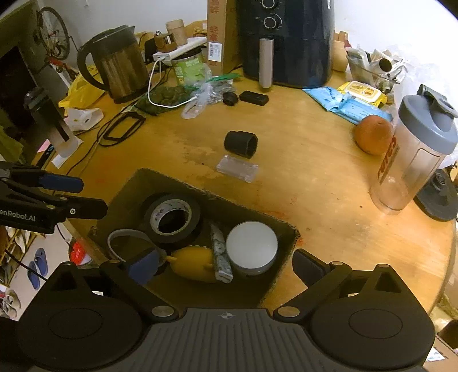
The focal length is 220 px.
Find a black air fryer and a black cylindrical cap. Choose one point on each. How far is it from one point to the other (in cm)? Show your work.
Black air fryer: pixel (285, 38), depth ≈ 39.5 cm
Black cylindrical cap: pixel (242, 144), depth ≈ 35.1 cm
Gap across the image ≈ 31.7 cm
Depth gap = 39.5 - 35.1 = 4.4 cm
Straight-line distance = sqrt(gap across the image^2 + depth gap^2) = sqrt(31.7^2 + 4.4^2) = 32.0 cm
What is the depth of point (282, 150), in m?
0.381
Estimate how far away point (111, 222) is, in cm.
27.1
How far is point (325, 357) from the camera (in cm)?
3.7
